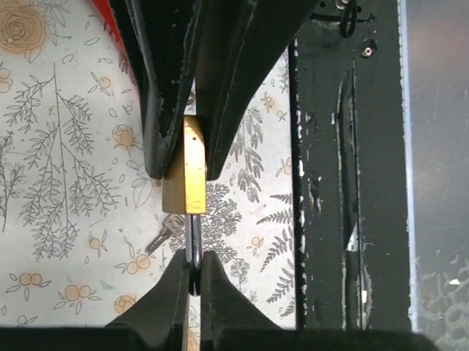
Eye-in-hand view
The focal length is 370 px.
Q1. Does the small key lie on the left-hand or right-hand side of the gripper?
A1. left

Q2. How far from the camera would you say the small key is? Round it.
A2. 12 in

